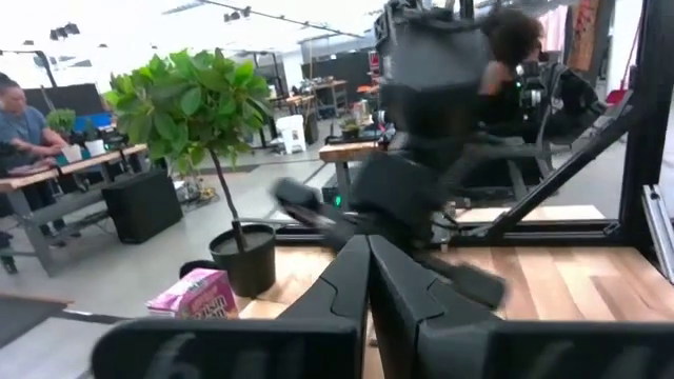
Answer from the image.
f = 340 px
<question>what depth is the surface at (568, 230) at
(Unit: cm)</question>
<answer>63.7 cm</answer>
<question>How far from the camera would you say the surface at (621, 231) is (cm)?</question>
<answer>57.8 cm</answer>
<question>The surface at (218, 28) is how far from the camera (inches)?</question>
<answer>203.9 in</answer>
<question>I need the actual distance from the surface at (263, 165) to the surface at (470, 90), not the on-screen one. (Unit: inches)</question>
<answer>209.6 in</answer>
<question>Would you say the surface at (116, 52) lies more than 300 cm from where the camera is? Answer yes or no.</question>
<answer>yes</answer>
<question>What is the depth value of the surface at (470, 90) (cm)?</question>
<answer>20.9 cm</answer>
